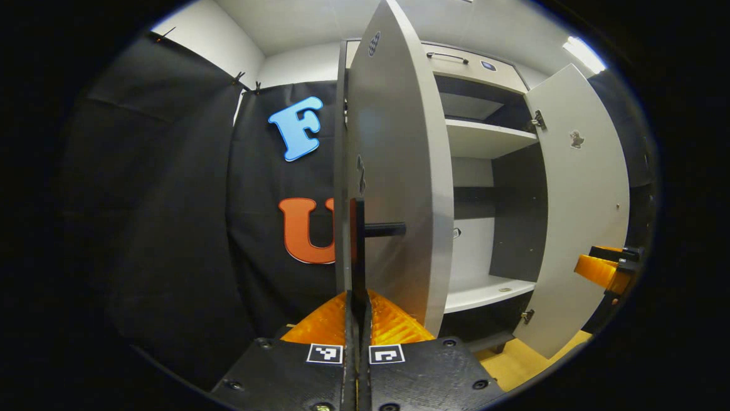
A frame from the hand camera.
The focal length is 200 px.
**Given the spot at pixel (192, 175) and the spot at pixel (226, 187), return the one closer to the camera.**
The spot at pixel (192, 175)

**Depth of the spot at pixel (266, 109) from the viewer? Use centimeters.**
70.9cm

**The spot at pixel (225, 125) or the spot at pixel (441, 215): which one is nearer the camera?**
The spot at pixel (441, 215)

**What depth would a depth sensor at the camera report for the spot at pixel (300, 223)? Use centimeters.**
67.8cm

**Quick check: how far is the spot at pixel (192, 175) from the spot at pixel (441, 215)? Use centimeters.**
69.5cm

